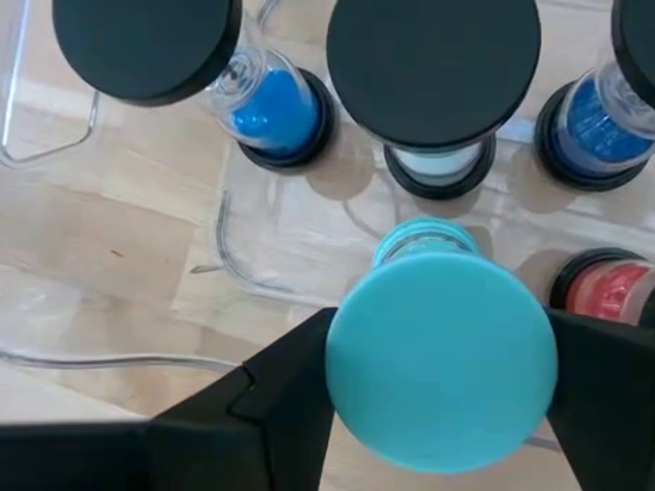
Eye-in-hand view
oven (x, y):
not in the image
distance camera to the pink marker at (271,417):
pink marker not found
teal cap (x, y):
(441,368)
